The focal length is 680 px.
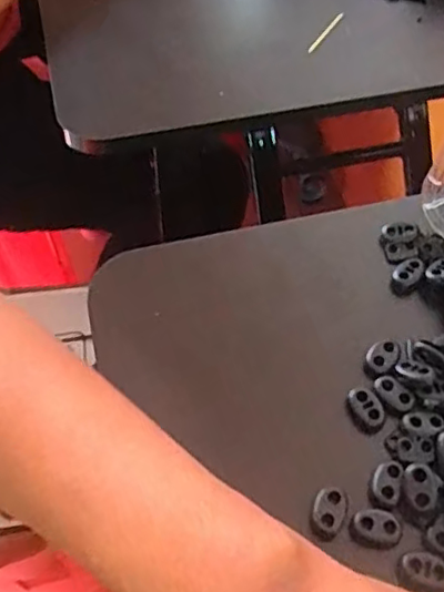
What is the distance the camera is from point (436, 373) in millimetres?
348

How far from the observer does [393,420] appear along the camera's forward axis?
0.348m

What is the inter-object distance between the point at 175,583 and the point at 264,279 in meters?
0.186

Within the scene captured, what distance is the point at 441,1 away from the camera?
535mm

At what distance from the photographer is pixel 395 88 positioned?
48.4 cm

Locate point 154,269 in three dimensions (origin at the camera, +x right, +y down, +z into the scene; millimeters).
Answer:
(-38, -16, 387)

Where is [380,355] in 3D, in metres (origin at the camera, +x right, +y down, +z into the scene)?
(0.083, 0.030, 0.358)

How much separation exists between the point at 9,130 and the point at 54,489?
0.569 metres

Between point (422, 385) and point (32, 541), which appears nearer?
point (422, 385)

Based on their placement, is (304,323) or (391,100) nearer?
(304,323)

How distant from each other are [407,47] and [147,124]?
21.6 centimetres

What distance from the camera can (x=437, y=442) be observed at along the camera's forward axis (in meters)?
0.333

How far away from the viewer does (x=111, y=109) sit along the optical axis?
0.456m

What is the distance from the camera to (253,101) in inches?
18.31

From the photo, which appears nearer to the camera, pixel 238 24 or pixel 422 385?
pixel 422 385

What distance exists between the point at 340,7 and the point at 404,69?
90 millimetres

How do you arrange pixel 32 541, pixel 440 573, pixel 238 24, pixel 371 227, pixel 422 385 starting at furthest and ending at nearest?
1. pixel 32 541
2. pixel 238 24
3. pixel 371 227
4. pixel 422 385
5. pixel 440 573

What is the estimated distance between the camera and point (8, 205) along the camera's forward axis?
0.785 metres

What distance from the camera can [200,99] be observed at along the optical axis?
0.458 meters

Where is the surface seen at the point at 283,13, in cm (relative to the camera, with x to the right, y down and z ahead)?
(5.0, -23.1, 52.9)

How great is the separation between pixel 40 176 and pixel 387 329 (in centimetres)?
52.4

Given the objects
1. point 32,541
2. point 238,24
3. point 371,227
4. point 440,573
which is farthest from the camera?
point 32,541

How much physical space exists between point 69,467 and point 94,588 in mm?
576
